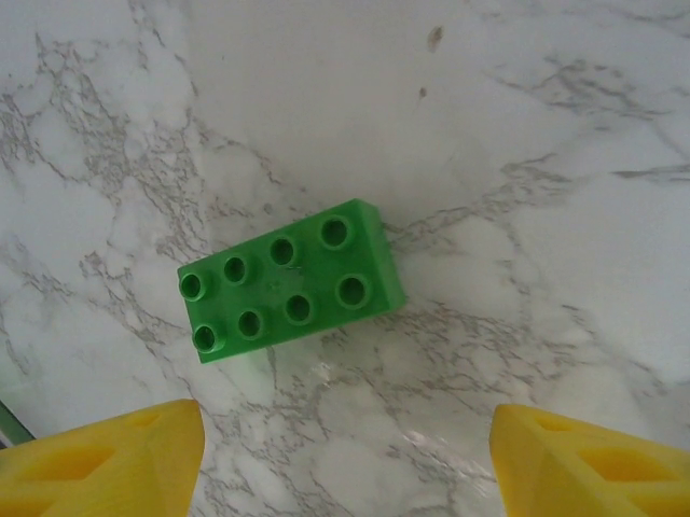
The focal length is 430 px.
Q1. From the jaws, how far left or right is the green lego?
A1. Left 0.8 cm

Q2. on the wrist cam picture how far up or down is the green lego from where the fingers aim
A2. Up 2.1 cm

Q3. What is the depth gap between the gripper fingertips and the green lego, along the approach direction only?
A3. ~3.3 cm

